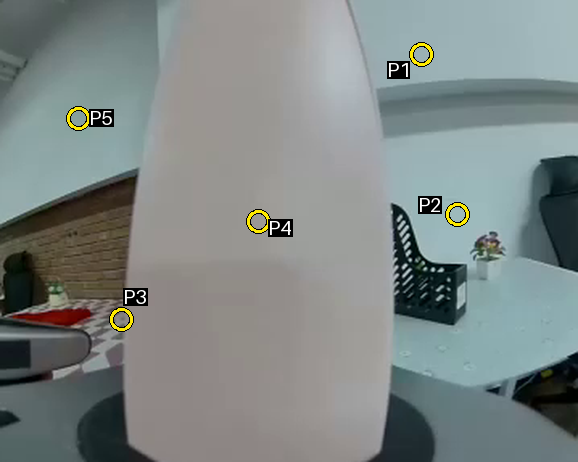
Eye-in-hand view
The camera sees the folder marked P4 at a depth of 0.049 m.
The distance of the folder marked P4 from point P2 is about 1.140 m.
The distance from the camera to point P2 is 0.933 m.
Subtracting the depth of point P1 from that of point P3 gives 0.130 m.
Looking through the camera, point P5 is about 1.001 m away.
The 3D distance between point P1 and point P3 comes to 1.622 m.
